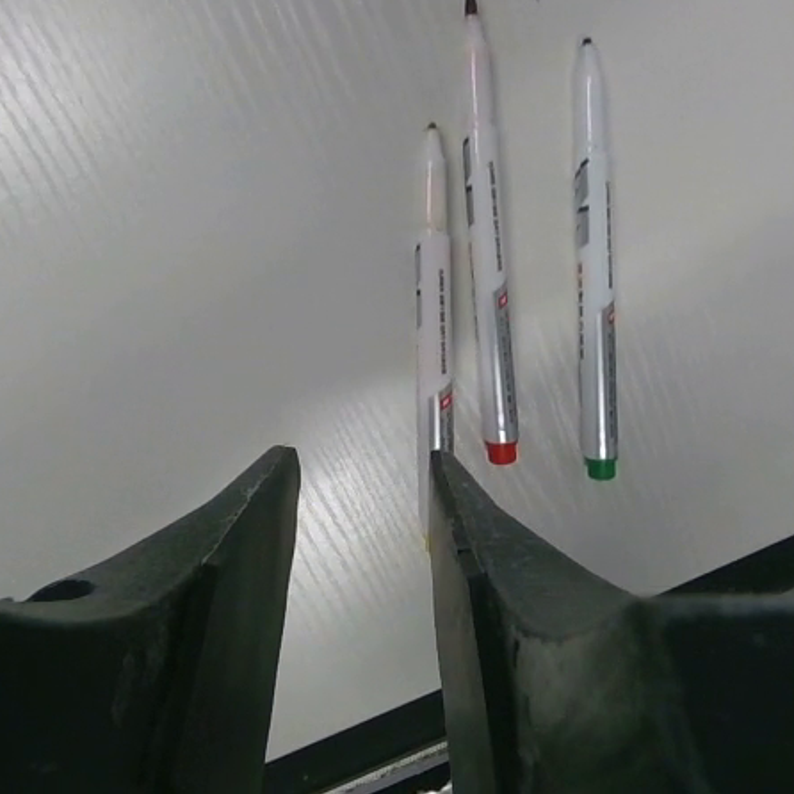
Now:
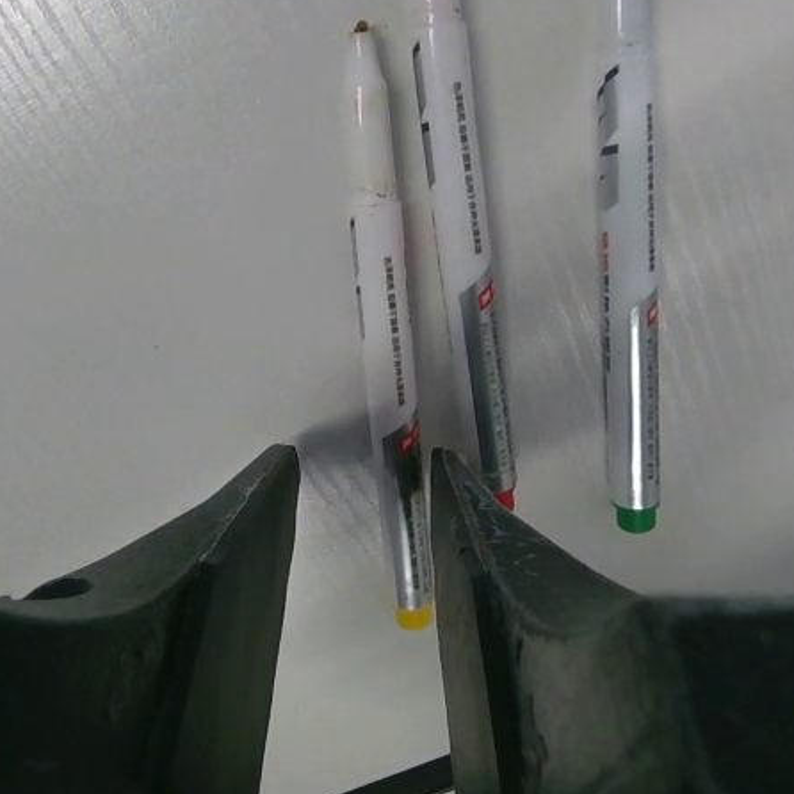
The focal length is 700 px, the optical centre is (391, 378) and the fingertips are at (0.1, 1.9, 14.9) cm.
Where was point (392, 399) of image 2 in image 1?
[437, 369]
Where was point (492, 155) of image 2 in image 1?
[508, 210]
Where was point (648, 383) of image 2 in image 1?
[609, 366]
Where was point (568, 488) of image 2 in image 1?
[553, 445]
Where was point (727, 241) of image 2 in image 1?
[657, 273]
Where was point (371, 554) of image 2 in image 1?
[406, 494]
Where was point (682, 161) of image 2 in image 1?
[627, 220]
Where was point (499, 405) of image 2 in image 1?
[509, 376]
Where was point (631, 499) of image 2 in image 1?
[598, 452]
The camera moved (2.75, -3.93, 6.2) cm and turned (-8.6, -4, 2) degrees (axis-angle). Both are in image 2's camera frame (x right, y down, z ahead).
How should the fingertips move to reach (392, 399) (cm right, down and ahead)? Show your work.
Same point in image 1: (437, 369)
Lens distortion: small
With the camera's turn undone = (437, 369) rotated by (8.6, 4, -2) degrees = (485, 260)
Parallax in y = 260 - 399 = -139 px
Pixels from centre = 260 - 378 = -118 px
Depth = (focal length × move down - pixels from centre × move ahead) / parallax = (700 × (-3.93) - (-118) × 6.2) / (-139) = (-2751 - (-731.6)) / (-139) = -2019.4 / (-139) = 14.5 cm
Right of the camera = (x - centre x) × depth / focal length = (392 - 391) × 14.5 / 700 = 0.0 cm
Down from the camera = (y - centre y) × depth / focal length = (399 - 378) × 14.5 / 700 = 0.4 cm
From the fingertips = (right, down, depth) - fingertips = (0.0, 0.4, 14.5) - (0.1, 1.9, 14.9) = (-0.1, -1.5, -0.4) cm
Between the fingers? maybe
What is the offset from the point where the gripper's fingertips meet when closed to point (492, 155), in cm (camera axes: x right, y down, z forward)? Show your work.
Same point in image 1: (508, 210)
Lens distortion: small
With the camera's turn undone = (508, 210) rotated by (8.6, 4, -2) degrees = (558, 85)
Parallax in y = 85 - 155 = -70 px
Pixels from centre = 85 - 378 = -293 px
Depth = (focal length × move down - pixels from centre × move ahead) / parallax = (700 × (-3.93) - (-293) × 6.2) / (-70) = (-2751 - (-1816.6)) / (-70) = -934.4 / (-70) = 13.3 cm
Right of the camera = (x - centre x) × depth / focal length = (492 - 391) × 13.3 / 700 = 1.9 cm
Down from the camera = (y - centre y) × depth / focal length = (155 - 378) × 13.3 / 700 = -4.2 cm
From the fingertips = (right, down, depth) - fingertips = (1.9, -4.2, 13.3) - (0.1, 1.9, 14.9) = (1.8, -6.1, -1.6) cm
Between the fingers? no
